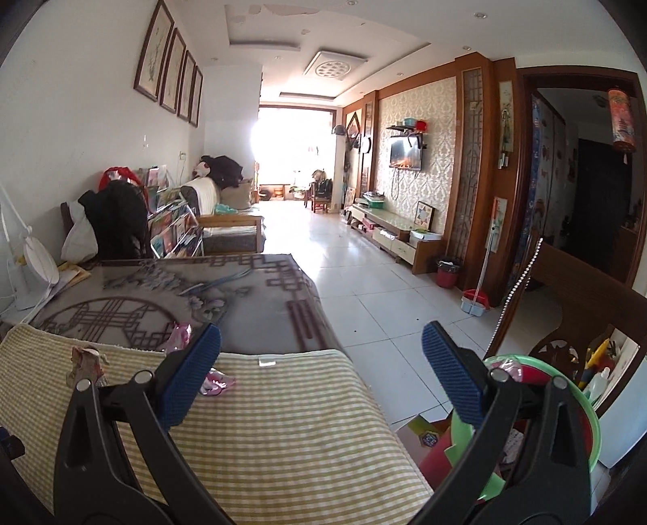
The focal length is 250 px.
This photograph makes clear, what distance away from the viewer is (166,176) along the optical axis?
1529 millimetres

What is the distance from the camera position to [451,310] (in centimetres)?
178.4

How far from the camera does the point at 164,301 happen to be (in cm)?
44.4

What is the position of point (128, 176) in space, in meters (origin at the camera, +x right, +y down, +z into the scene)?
(-0.986, -0.394, 0.939)

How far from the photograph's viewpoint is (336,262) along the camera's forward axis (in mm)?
2658

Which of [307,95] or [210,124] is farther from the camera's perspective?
[307,95]

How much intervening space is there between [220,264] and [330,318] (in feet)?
3.863

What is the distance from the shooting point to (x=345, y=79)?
3.138 m

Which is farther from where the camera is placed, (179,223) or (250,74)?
(250,74)

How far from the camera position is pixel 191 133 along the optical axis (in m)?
2.415

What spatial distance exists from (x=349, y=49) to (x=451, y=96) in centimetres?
127.8

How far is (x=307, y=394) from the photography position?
0.278 m

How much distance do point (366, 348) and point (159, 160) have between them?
2.045 meters

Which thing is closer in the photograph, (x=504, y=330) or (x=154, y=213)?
(x=504, y=330)

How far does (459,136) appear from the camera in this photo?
1.974 m

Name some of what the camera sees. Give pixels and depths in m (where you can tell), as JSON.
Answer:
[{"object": "mop", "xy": [485, 259], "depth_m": 1.631}, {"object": "striped cloth", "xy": [283, 424], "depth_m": 0.232}, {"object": "low TV cabinet", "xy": [388, 234], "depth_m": 2.892}, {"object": "sofa", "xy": [227, 226], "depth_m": 2.008}, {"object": "red bin", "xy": [448, 275], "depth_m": 2.107}, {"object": "bright window", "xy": [291, 150]}]

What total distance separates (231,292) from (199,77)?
3.140 m

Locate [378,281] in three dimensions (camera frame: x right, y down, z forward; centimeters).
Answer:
(52.8, 26.1, 228.3)
